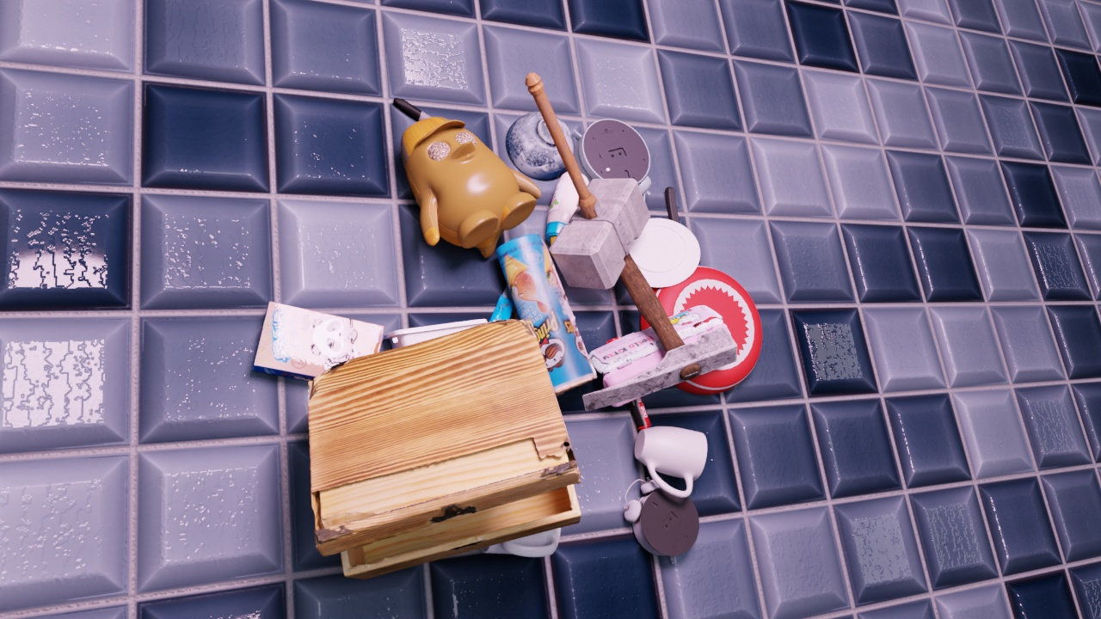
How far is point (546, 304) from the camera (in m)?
1.10
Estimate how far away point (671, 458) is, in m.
1.10
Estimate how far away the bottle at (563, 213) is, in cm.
121.9
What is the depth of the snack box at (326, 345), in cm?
102.4
